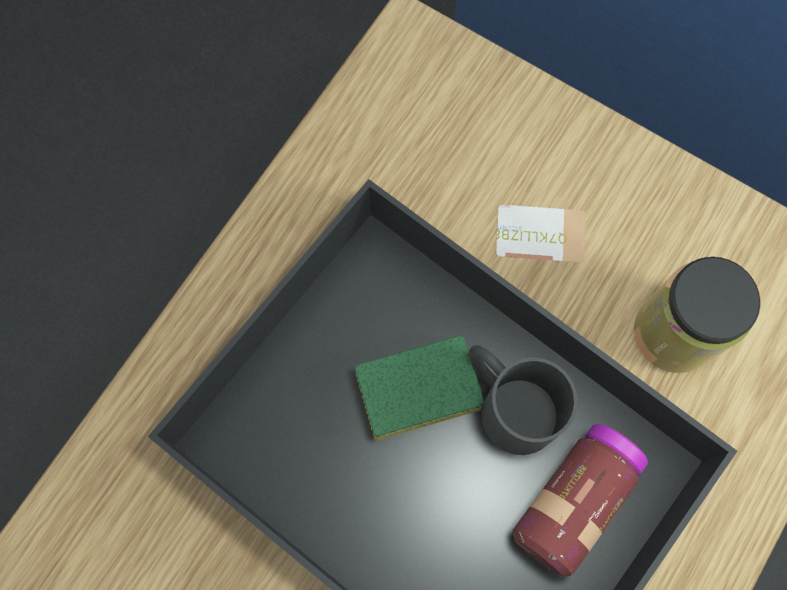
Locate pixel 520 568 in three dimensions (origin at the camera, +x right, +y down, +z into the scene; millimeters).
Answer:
(113, 244, 860)

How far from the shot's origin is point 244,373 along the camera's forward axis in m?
0.906

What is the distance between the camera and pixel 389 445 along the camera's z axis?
0.889 m

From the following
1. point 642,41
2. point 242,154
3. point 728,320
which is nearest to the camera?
point 728,320

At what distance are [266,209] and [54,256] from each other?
82.1cm

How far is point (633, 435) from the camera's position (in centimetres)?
89.3

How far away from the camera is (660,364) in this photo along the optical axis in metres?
0.897

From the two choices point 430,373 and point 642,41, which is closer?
point 430,373

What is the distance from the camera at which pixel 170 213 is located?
1.665m

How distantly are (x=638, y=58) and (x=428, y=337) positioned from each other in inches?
19.87

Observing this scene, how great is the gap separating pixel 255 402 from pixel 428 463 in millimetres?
170

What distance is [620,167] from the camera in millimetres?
970

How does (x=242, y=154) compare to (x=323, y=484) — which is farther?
(x=242, y=154)

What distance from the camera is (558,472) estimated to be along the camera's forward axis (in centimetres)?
84.3

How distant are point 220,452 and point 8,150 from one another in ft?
3.411

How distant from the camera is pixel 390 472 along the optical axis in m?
0.882

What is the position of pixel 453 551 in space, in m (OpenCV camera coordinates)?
(0.053, 0.229, 0.864)
